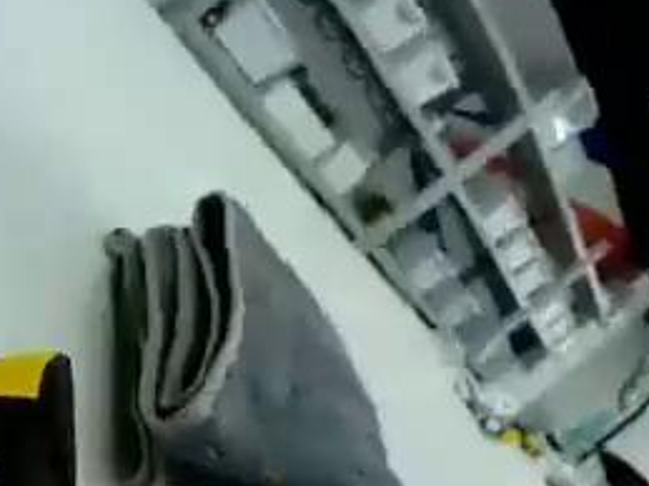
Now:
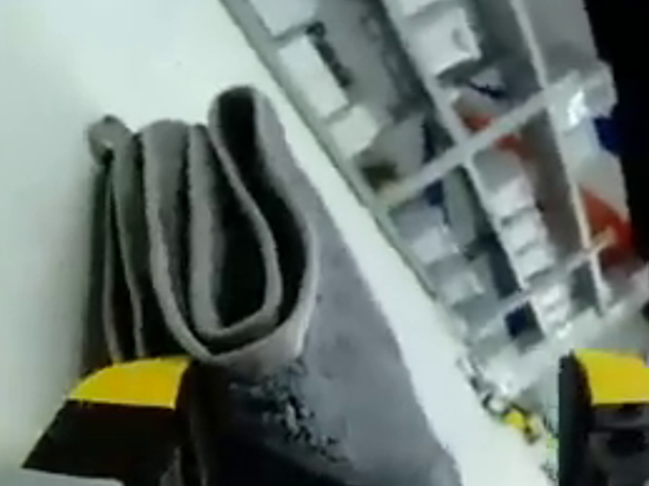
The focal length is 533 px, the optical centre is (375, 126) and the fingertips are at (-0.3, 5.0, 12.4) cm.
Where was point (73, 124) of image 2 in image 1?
[85, 229]
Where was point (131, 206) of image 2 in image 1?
[138, 305]
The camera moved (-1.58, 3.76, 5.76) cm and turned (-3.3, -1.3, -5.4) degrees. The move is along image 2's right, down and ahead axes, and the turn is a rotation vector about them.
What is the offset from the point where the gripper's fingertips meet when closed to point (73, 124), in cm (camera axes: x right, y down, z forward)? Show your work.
Match in image 1: (85, 229)
Lens distortion: too large to triangulate
Depth ~ 21.0 cm
Right of the camera ~ -13.4 cm
Down from the camera ~ -0.1 cm
From the fingertips = (right, down, depth) - fingertips = (-13.4, -0.1, 21.0) - (-0.3, 5.0, 12.4) = (-13.1, -5.1, 8.6) cm
Between the fingers? no
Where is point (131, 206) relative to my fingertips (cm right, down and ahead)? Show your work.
Match in image 1: (138, 305)
Lens distortion: too large to triangulate
Depth ~ 17.2 cm
Right of the camera ~ -8.6 cm
Down from the camera ~ 2.8 cm
From the fingertips = (right, down, depth) - fingertips = (-8.6, 2.8, 17.2) - (-0.3, 5.0, 12.4) = (-8.3, -2.2, 4.8) cm
Between the fingers? no
